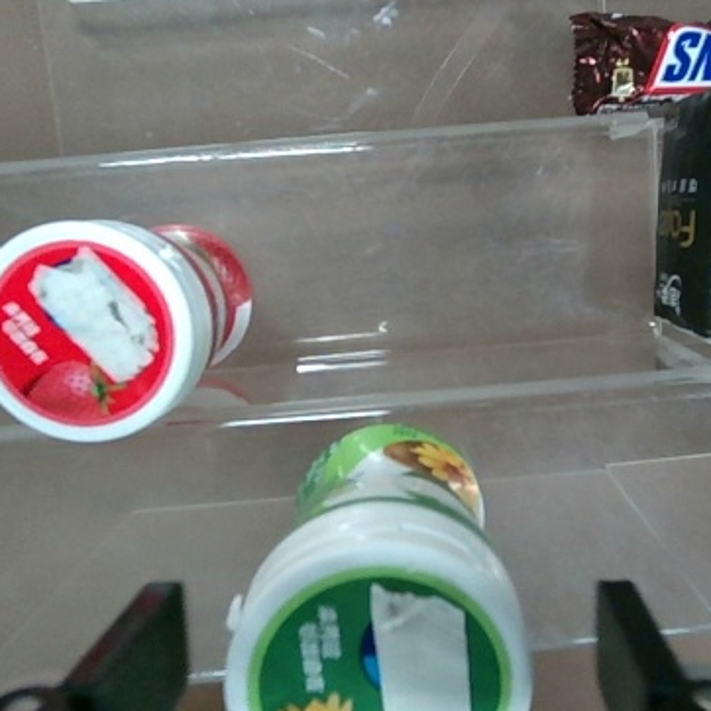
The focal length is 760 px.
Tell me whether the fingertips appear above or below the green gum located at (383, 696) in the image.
Above
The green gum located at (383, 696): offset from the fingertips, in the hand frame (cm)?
Left by 0.0 cm / down by 0.6 cm / back by 2.6 cm
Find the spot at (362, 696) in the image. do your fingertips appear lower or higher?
Higher
